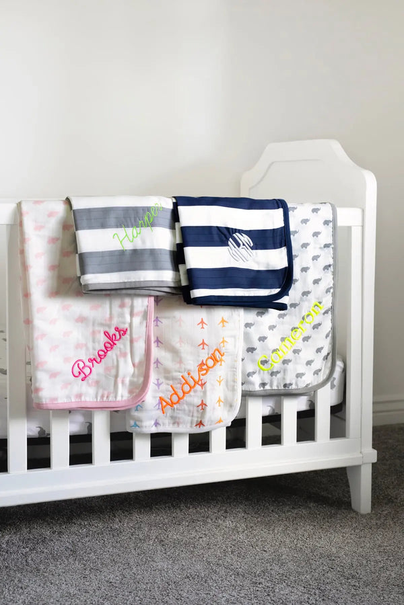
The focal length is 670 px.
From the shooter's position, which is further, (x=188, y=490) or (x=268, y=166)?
(x=268, y=166)

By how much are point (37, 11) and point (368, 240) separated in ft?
3.78

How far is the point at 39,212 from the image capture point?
3.96 ft

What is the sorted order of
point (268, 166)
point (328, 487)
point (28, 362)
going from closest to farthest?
point (28, 362)
point (328, 487)
point (268, 166)

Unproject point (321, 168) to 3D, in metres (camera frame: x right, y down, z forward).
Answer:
(0.31, -0.34, 1.70)

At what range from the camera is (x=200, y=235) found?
1.27 m

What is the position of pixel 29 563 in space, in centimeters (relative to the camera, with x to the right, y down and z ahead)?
(-33, 49, 126)

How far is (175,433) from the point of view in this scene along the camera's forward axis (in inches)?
53.9

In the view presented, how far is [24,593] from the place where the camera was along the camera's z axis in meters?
1.15

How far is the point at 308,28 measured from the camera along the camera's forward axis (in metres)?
2.11

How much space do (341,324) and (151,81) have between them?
940 millimetres

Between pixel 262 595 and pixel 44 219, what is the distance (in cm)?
77

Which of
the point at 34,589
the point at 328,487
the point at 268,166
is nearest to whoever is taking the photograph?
the point at 34,589

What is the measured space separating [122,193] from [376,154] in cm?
84

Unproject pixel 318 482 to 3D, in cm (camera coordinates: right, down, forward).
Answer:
(30, 46, 169)

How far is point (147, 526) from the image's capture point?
1428 millimetres

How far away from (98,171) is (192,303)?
2.90ft

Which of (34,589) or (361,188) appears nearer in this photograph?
(34,589)

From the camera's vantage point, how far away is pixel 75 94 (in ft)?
6.38

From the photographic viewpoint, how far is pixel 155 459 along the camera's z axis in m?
1.36

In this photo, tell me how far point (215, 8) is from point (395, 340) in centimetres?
122

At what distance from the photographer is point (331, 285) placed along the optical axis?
1441 mm
